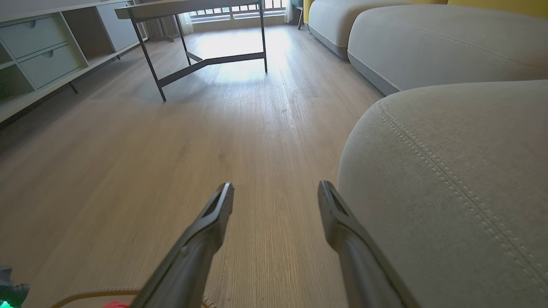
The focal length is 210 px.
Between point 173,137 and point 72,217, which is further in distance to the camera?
point 173,137

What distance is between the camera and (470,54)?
528 millimetres

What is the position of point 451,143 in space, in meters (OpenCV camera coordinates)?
(0.177, -0.010, 0.207)

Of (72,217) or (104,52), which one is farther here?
(104,52)

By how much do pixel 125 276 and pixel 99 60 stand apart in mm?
1611

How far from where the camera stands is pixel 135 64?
190.7cm

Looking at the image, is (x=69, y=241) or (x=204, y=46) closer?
(x=69, y=241)

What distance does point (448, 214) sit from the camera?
17.5 cm

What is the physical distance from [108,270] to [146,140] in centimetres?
56.4

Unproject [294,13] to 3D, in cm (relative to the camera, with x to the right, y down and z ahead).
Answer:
(27.6, -186.1, 279.8)

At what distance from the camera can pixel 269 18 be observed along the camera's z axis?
2866 millimetres

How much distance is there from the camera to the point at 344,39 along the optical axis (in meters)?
1.383

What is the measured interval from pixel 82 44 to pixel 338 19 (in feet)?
6.190

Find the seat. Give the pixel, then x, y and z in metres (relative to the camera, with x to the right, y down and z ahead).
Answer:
(450, 171), at (0.162, 0.018, 0.191)

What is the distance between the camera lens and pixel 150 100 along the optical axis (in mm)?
1246

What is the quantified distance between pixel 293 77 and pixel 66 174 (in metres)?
1.204

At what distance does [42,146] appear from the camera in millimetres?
960

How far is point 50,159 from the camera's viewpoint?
871 mm
